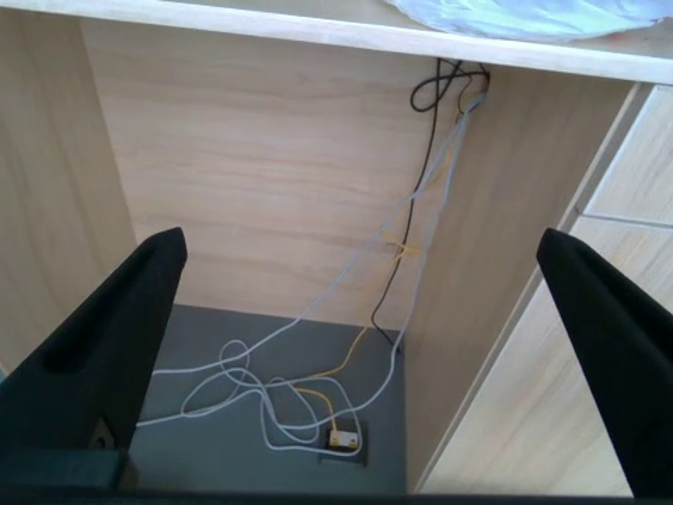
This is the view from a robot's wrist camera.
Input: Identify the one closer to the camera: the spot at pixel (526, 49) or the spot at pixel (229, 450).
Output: the spot at pixel (526, 49)
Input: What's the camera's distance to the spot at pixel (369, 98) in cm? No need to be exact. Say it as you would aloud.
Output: eighty-eight centimetres
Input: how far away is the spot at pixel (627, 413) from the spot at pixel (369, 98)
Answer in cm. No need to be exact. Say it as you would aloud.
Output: eighty-five centimetres
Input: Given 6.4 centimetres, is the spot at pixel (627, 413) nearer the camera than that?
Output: no
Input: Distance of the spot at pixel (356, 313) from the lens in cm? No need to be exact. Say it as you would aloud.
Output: one hundred twenty-seven centimetres
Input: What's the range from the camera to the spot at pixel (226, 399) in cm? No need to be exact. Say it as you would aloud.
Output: one hundred twelve centimetres
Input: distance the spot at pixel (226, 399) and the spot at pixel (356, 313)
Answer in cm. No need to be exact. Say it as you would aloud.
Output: forty centimetres
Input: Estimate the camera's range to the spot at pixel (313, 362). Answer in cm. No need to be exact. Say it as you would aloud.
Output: one hundred twenty centimetres
